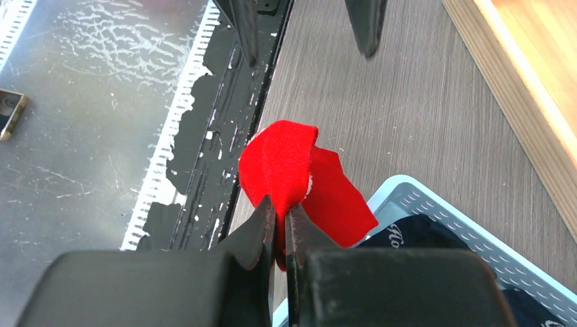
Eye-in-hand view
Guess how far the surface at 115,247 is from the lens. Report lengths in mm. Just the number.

384

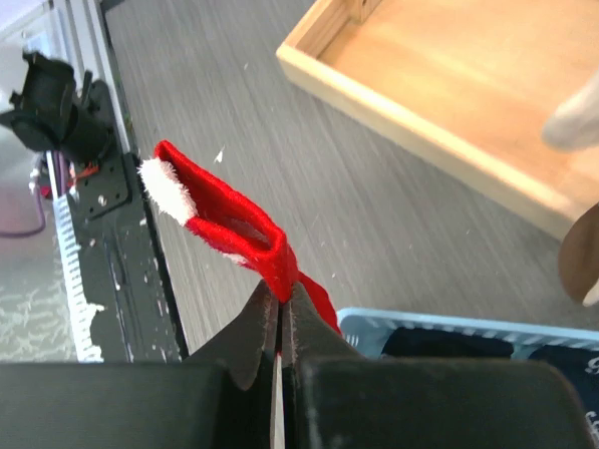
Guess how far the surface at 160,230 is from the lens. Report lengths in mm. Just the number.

504

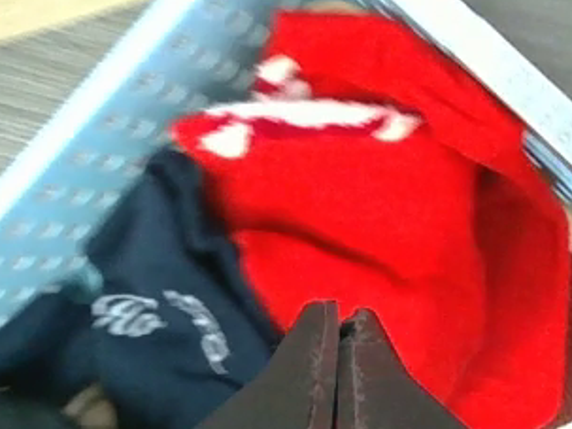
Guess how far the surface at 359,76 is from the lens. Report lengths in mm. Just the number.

226

